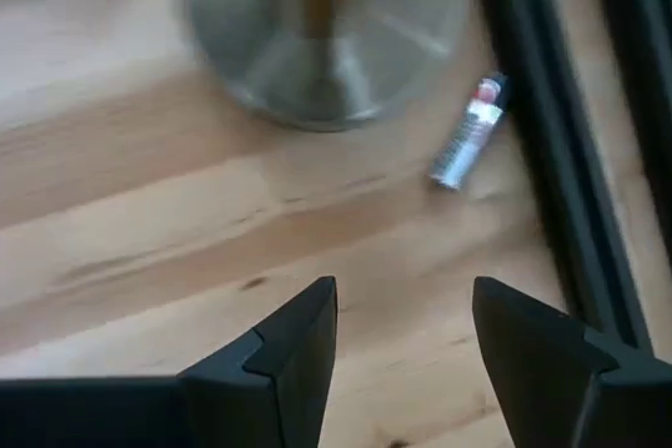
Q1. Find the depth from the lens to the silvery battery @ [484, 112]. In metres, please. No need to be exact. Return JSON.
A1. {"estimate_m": 0.17}

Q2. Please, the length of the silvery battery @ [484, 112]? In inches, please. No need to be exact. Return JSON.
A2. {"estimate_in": 2}

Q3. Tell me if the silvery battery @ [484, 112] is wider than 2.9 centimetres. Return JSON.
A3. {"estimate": false}

